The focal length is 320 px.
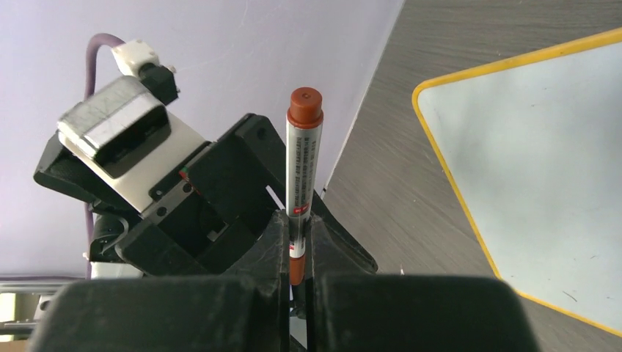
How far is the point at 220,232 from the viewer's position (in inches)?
7.65

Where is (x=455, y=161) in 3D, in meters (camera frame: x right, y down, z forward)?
(0.145, -0.018, 0.309)

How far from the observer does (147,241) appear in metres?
0.163

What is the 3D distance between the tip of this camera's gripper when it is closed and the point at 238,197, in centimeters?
5.8

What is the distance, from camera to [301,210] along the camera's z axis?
0.126 meters

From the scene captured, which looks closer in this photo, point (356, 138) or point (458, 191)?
point (458, 191)

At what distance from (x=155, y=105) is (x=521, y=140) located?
0.252m

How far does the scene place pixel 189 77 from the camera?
2.127 feet

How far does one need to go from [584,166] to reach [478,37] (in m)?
0.356

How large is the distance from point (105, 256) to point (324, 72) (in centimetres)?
59.7

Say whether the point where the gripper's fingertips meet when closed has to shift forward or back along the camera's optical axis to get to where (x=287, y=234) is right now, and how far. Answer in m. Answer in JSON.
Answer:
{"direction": "back", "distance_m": 0.039}

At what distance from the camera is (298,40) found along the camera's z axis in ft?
2.243

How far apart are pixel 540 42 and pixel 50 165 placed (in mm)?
540

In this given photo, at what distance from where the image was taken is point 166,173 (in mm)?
187

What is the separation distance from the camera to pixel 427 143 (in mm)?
548

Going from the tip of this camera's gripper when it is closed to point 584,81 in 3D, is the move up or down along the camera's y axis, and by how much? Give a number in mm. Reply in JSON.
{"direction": "up", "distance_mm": 76}

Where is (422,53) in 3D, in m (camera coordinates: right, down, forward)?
(0.216, -0.239, 0.594)

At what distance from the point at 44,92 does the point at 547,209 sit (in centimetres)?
77.2

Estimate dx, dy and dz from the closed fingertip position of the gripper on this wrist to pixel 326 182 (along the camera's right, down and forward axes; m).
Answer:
(0.053, -0.012, 0.698)

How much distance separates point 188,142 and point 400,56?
572 millimetres

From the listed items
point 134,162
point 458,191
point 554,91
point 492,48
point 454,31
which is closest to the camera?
point 134,162

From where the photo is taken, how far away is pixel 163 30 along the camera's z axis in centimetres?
59.2

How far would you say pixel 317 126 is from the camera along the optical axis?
0.093 m

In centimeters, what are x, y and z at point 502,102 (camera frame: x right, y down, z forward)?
(14.4, -5.7, 23.1)

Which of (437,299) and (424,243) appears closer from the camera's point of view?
(437,299)

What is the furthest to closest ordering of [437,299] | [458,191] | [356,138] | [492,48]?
1. [356,138]
2. [492,48]
3. [458,191]
4. [437,299]

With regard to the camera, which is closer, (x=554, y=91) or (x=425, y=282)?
(x=425, y=282)
